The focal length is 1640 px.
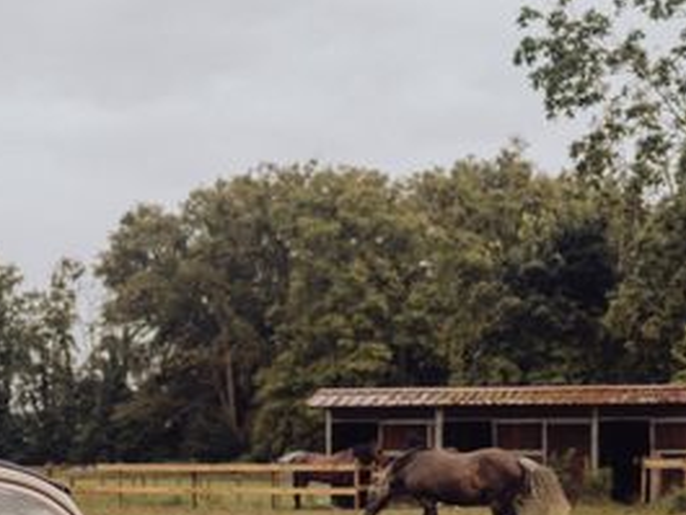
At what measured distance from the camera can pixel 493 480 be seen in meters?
29.4

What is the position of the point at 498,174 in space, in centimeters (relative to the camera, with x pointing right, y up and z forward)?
(676, 358, 7215)

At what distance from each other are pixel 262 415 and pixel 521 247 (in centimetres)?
1587

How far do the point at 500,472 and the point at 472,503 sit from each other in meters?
0.76

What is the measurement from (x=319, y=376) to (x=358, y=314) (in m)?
2.96

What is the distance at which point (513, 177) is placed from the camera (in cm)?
7064

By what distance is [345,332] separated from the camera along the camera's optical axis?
66.0 m

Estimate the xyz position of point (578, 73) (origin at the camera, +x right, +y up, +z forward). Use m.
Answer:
(6.02, 4.68, 42.61)

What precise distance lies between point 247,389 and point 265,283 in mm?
5024

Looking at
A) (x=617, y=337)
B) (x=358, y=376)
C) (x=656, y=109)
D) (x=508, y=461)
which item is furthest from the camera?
(x=358, y=376)

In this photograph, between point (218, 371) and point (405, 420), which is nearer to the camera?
point (405, 420)

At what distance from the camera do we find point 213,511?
35.2 metres

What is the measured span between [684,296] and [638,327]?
967 cm

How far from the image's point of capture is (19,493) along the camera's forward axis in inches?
268

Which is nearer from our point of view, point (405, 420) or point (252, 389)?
point (405, 420)

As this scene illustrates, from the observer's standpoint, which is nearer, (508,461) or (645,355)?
(508,461)

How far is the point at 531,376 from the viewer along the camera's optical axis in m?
56.6

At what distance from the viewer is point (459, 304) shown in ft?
205

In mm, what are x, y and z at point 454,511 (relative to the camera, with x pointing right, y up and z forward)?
(2729, -6214, 40048)

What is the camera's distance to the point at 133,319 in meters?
78.6

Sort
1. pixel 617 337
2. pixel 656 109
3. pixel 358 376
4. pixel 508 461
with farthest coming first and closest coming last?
pixel 358 376, pixel 617 337, pixel 656 109, pixel 508 461

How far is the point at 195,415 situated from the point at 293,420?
35.8ft

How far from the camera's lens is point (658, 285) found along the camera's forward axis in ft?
146
